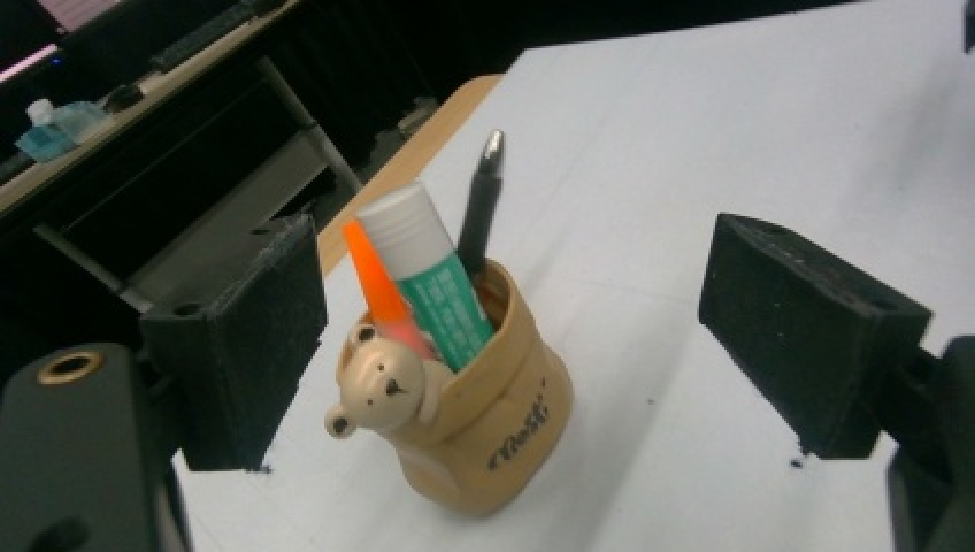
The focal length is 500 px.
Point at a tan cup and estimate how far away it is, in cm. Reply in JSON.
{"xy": [472, 454], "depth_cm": 18.1}
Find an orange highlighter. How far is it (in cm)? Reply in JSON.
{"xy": [392, 316], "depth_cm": 19.2}
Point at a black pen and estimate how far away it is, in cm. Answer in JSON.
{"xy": [486, 182], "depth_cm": 18.3}
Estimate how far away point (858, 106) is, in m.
0.283
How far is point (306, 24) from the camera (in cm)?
107.6
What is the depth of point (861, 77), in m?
0.298
